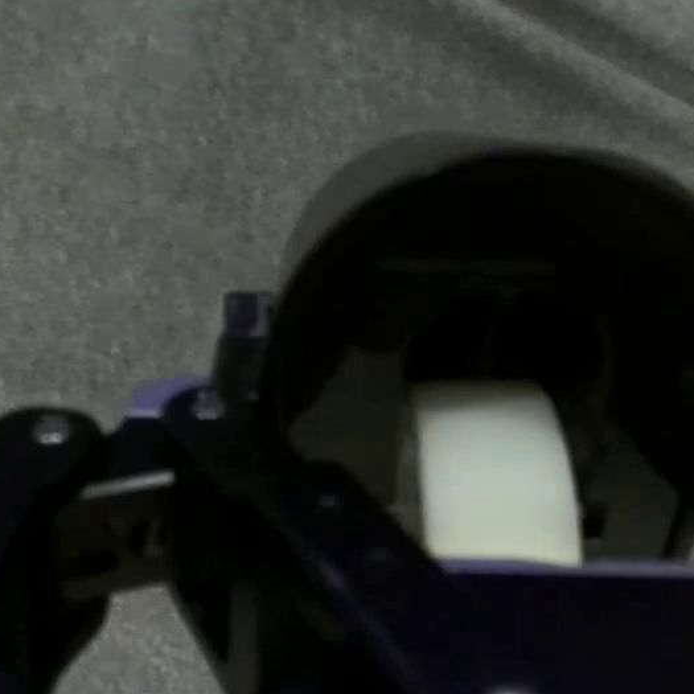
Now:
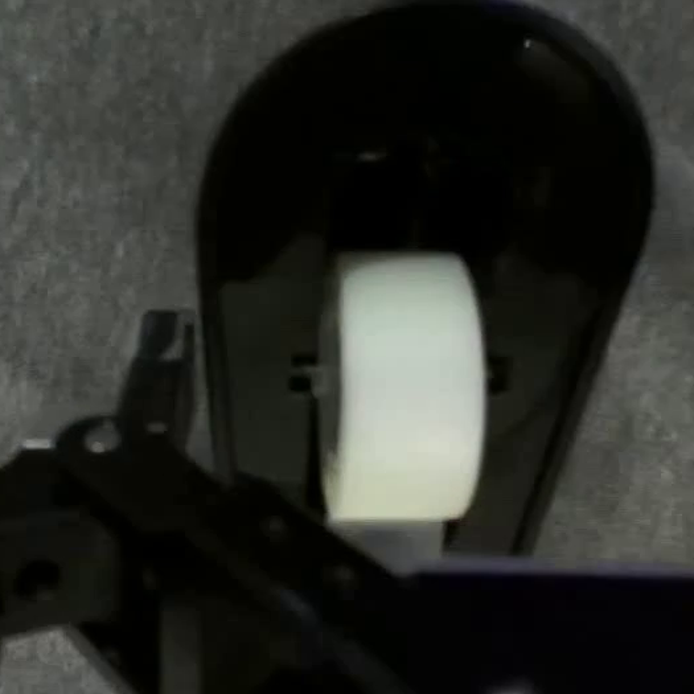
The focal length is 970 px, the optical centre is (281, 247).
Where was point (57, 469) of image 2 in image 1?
on the gripper
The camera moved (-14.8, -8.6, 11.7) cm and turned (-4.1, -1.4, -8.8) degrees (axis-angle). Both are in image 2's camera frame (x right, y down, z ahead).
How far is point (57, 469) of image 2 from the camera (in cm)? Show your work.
Match in image 1: it moves with the camera, so can't triangulate
Estimated depth ≈ 11.1 cm
